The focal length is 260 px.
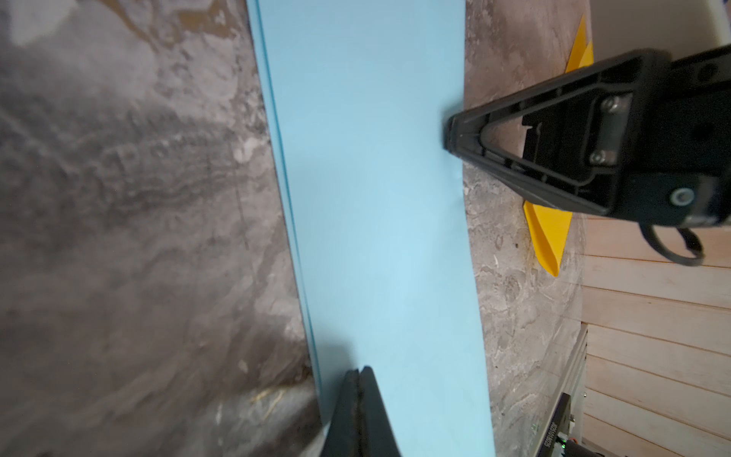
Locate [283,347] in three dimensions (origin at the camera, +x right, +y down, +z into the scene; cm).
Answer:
(-2.3, 3.3, 7.7)

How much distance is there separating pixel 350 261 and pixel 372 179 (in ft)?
0.098

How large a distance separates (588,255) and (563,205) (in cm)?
52.8

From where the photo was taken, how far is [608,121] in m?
0.111

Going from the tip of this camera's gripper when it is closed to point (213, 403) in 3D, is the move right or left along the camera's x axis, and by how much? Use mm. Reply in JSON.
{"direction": "left", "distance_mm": 38}

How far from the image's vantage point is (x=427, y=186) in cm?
11.8

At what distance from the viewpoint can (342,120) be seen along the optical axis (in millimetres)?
85

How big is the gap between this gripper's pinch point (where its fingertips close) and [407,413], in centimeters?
4.4

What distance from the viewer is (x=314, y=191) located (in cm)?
8.0

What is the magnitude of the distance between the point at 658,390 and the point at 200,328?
769 millimetres

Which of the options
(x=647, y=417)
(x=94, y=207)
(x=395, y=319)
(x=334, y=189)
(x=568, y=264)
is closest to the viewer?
(x=94, y=207)

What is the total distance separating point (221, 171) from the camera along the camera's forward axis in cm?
6.3

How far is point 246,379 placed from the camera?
7.0 centimetres

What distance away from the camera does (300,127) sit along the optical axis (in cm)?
7.6

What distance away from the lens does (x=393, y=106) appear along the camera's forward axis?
100 millimetres

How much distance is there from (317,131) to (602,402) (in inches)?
31.50

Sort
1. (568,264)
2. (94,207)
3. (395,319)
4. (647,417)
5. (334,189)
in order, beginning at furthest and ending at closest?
1. (647,417)
2. (568,264)
3. (395,319)
4. (334,189)
5. (94,207)

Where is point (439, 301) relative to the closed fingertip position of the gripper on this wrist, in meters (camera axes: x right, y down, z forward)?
(0.040, -0.017, 0.037)

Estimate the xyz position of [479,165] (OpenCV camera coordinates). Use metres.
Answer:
(0.058, -0.030, 0.124)

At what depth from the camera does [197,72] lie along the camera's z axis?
0.193ft

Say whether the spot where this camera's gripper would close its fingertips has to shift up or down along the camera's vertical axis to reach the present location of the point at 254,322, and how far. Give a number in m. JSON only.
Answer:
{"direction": "up", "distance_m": 0.027}

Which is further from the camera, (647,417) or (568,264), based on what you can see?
(647,417)

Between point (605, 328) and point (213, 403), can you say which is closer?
point (213, 403)

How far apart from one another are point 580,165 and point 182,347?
0.544 feet

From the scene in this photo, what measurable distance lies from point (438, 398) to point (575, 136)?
0.140m

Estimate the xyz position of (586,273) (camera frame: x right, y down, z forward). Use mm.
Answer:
(461, 82, 521)

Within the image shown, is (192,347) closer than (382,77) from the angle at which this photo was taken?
Yes
